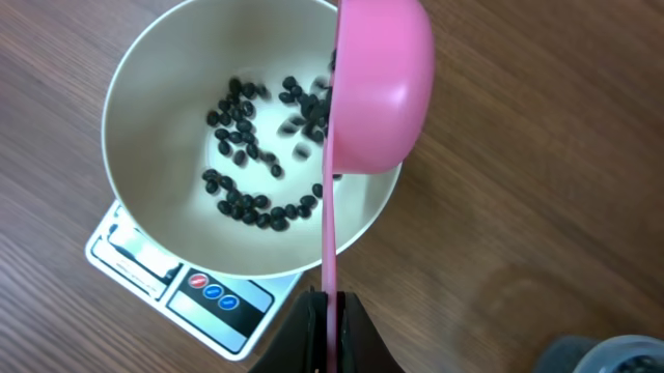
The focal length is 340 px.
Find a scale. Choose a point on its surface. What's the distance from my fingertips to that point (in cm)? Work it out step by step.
Where the fingertips would meet: pixel (327, 309), depth: about 9.5 cm
Scale: pixel (222, 307), depth: about 25.5 cm
Forward = object depth - fingertip depth = 25.5 - 9.5 = 16.0 cm
Right of the fingertips: about -8.0 cm
Down from the fingertips: about 5.8 cm
Total distance = sqrt(forward^2 + right^2 + down^2) = sqrt(16.0^2 + (-8.0)^2 + 5.8^2) = 18.8 cm
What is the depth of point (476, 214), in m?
0.29
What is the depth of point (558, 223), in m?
0.29
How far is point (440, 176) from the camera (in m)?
0.29
